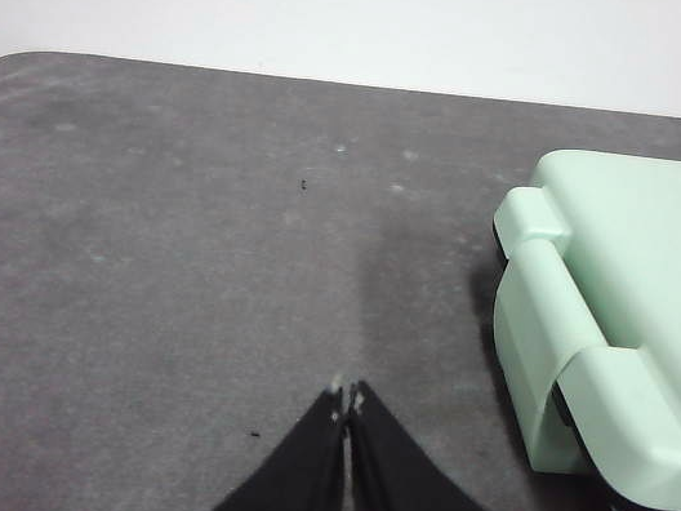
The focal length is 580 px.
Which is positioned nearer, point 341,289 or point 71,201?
point 341,289

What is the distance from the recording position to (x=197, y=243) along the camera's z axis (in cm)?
37.2

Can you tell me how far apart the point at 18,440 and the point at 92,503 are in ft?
0.150

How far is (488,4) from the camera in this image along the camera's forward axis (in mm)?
646

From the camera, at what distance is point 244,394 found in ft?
0.892

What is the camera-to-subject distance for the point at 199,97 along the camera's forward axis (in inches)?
23.40

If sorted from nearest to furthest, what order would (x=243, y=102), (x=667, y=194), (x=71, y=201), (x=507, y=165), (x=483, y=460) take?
(x=483, y=460)
(x=667, y=194)
(x=71, y=201)
(x=507, y=165)
(x=243, y=102)

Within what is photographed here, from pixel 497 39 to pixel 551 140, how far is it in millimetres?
151

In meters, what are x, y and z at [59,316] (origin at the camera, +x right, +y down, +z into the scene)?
(-0.144, 0.032, 0.304)

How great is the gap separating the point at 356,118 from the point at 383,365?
354mm

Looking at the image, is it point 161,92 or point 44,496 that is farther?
point 161,92

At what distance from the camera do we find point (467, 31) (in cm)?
66.1

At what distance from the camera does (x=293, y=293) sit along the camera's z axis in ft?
1.112

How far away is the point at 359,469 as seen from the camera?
4.04 inches

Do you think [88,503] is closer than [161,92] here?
Yes

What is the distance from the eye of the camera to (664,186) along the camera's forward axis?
301 mm

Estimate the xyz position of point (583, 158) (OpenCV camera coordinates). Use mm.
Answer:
(134, -54, 324)

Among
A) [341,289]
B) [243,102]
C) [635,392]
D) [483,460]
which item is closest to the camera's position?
[635,392]

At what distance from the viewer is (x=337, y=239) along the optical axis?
1.290 ft

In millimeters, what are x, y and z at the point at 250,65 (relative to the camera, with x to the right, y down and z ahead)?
(-103, -220, 682)

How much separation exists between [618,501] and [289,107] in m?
0.499

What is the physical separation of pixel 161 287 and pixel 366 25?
1.467ft

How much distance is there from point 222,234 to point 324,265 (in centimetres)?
7.2
